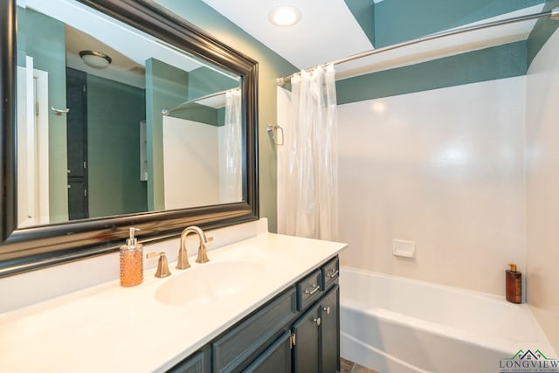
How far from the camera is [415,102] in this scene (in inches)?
84.8

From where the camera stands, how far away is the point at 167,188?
123 centimetres

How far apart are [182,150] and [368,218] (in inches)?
70.0

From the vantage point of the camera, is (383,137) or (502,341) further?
(383,137)

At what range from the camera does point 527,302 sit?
1.76 m

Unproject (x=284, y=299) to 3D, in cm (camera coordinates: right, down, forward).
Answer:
(2, 44, 99)

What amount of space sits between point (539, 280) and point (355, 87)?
1.96 metres

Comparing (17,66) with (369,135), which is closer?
(17,66)

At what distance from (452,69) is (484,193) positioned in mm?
996

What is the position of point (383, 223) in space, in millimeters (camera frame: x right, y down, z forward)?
(959, 337, 2328)

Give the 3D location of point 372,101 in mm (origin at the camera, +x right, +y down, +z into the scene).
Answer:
(859, -782, 2340)

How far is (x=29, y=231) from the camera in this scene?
778mm

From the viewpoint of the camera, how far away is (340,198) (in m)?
2.54

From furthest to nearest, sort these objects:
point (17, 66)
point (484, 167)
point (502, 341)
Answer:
point (484, 167) > point (502, 341) > point (17, 66)

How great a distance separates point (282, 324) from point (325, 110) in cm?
137

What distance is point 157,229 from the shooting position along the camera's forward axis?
1117 mm

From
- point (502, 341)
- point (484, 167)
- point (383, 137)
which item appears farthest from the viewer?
point (383, 137)

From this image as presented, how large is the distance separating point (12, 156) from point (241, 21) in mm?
1323

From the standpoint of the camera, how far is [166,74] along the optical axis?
1243 mm

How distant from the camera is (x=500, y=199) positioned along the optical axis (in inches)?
74.0

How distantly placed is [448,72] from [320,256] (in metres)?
1.84

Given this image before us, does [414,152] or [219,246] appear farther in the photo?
[414,152]

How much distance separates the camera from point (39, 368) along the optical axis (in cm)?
54
